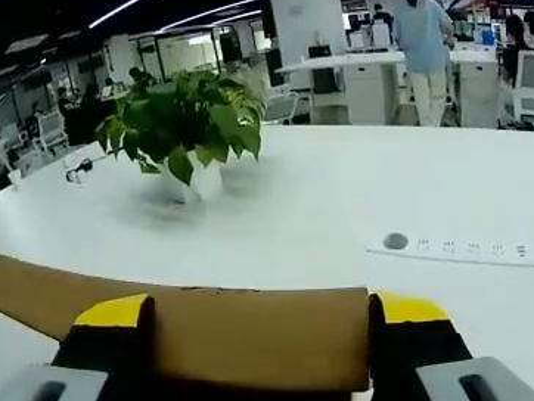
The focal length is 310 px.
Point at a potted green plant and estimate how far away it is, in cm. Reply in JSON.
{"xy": [177, 127], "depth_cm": 59.1}
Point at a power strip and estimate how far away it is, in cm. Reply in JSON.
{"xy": [505, 252], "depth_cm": 34.0}
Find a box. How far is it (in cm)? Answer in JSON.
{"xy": [260, 367], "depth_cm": 8.6}
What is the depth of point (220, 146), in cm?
63.2
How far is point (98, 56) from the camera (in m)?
5.473
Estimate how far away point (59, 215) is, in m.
0.771
